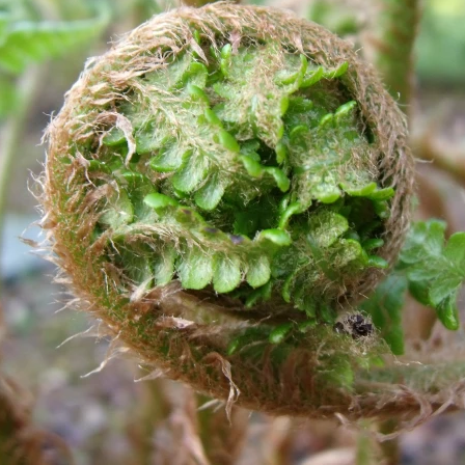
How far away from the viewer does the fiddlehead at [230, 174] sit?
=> 10.2 cm
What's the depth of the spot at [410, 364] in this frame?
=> 11.9 cm
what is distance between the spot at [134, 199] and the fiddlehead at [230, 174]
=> 1.1 cm
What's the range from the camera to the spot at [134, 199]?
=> 10.6 cm
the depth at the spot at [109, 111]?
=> 10.6 cm
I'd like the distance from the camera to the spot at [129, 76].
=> 10.6 cm
